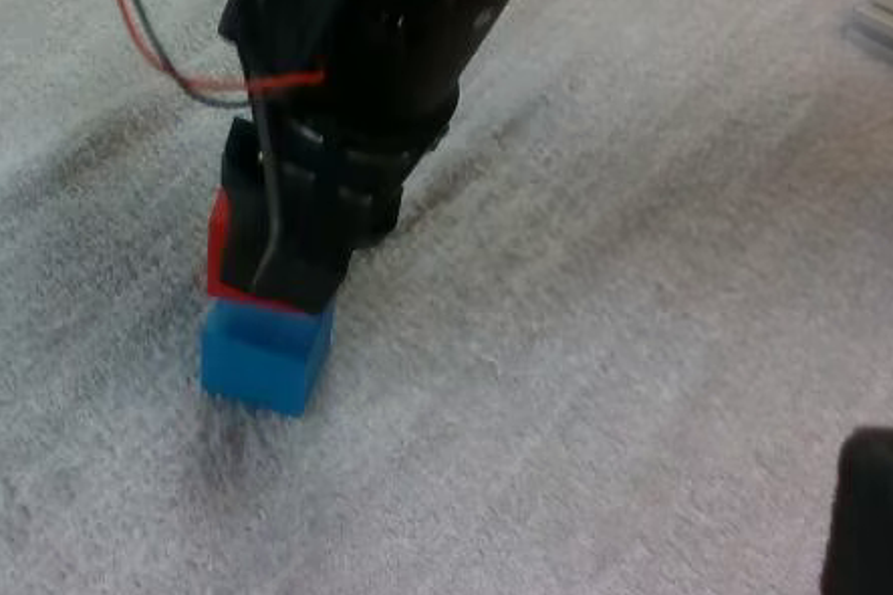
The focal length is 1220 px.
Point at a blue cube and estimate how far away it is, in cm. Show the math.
Position in the image: (263, 360)
Opposite edges: (201, 356), (324, 361)
Size in the image = sqrt((324 - 201)^2 + (361 - 356)^2) = 123 px
True size ≈ 4.2 cm
Distance from the camera = focal length * true size / size in the image = 1220 * 4.2 / 123 = 41.7 cm
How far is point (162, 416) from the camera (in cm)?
42.7
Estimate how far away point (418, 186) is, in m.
0.49
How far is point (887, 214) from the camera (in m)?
0.49
